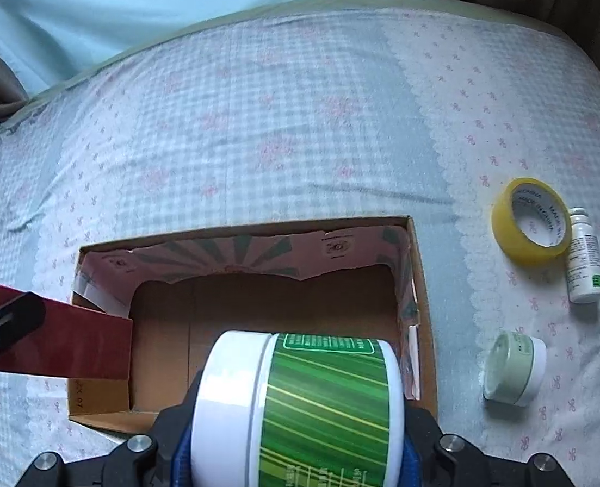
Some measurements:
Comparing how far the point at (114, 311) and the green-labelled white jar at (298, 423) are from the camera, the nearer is the green-labelled white jar at (298, 423).
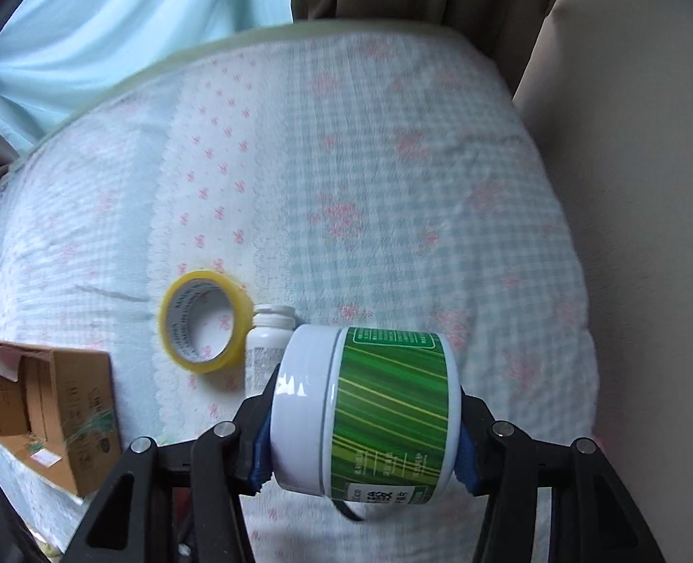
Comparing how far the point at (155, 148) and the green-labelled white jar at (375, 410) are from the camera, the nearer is the green-labelled white jar at (375, 410).
